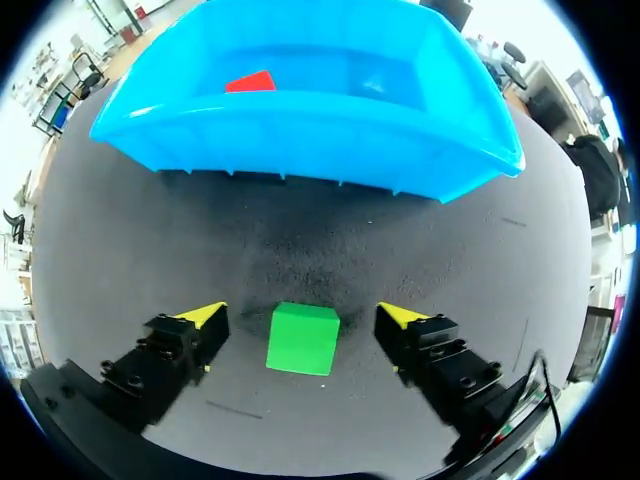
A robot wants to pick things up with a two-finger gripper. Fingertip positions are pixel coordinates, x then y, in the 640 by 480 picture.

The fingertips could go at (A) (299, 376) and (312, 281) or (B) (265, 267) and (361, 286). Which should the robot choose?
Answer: A

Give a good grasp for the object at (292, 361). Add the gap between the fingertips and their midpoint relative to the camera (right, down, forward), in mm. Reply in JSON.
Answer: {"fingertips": [[257, 323], [352, 338]], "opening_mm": 53, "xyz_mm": [-2, 54, 106]}

